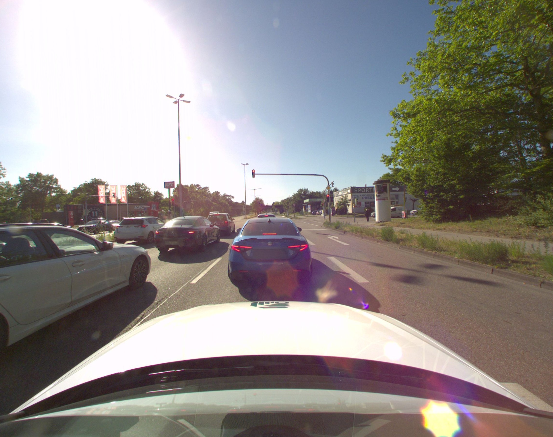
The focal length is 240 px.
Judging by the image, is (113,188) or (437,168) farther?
(113,188)

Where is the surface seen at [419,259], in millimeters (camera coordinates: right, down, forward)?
(4558, 1281, 7810)

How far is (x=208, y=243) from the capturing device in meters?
10.4

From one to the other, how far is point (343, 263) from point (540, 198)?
9.26 metres

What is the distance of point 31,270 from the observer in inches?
103

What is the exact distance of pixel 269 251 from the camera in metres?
4.71

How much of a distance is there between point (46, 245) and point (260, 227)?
128 inches

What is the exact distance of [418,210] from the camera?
17.5 meters

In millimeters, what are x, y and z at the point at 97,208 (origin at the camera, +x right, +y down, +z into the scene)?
(-51213, -2948, 64794)

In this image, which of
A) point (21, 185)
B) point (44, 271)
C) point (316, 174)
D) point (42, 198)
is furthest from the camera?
point (42, 198)

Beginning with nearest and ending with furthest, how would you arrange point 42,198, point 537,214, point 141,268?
point 141,268
point 537,214
point 42,198

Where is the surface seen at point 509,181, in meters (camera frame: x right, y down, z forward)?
(10.35, -1.65, 10.92)

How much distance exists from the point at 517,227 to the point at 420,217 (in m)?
8.18

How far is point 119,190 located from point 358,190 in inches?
2165

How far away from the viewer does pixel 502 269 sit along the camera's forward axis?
5.84 metres

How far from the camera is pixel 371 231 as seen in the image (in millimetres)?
13140

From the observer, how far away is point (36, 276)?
8.73 feet

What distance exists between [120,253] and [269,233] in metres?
2.81

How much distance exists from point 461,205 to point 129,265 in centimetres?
1737

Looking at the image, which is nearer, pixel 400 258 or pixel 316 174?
pixel 400 258

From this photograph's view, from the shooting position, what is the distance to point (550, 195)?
9896 millimetres

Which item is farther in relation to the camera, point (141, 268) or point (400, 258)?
point (400, 258)

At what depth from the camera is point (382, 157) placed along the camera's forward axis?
2576 cm
